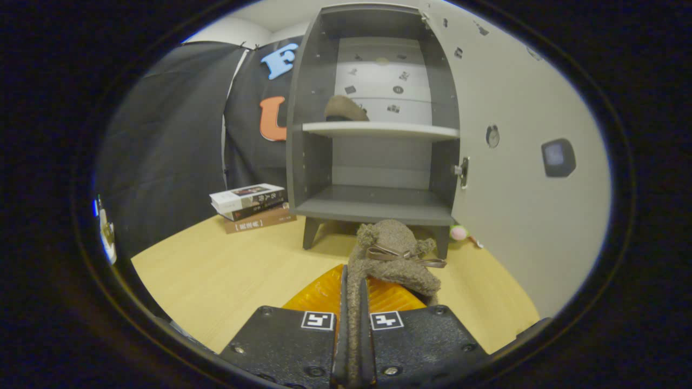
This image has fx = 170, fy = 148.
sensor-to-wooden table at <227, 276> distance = 27 cm
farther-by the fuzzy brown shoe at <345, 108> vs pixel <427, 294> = 30 cm
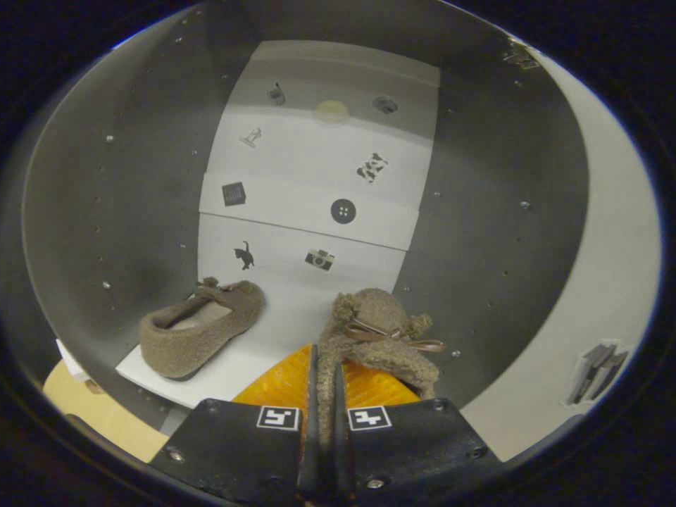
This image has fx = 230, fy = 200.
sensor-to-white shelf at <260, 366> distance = 22 cm
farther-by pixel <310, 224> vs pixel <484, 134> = 16 cm
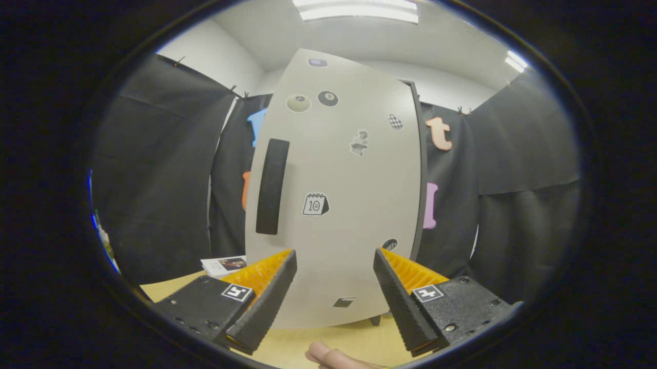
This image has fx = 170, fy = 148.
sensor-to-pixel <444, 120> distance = 88 cm
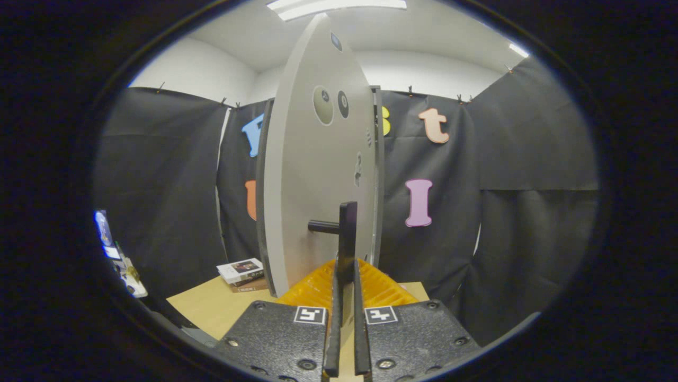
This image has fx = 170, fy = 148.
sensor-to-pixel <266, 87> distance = 89 cm
